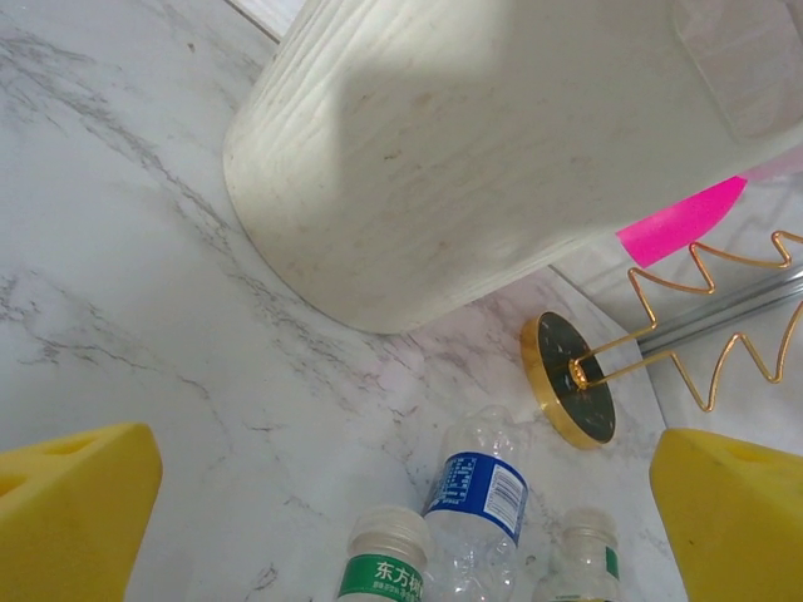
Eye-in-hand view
Relative to the gripper, the blue-capped bottle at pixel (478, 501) is on the right.
The answer for where the tall cream-white plastic bin at pixel (424, 149) is vertically in the image relative to the blue-capped bottle is up.
